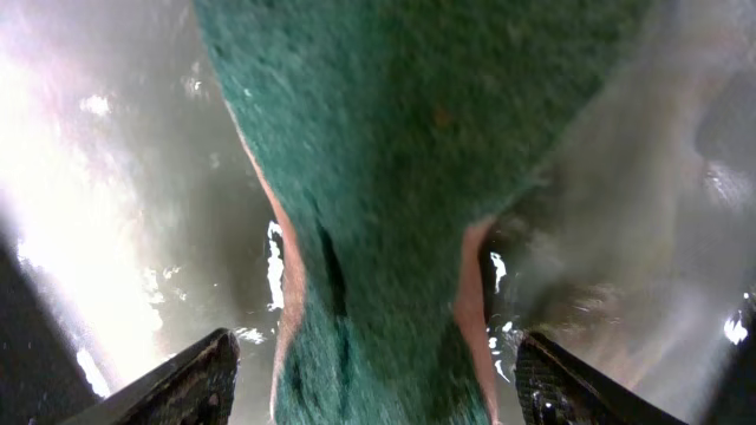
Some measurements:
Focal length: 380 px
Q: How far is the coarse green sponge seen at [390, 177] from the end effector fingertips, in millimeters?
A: 48
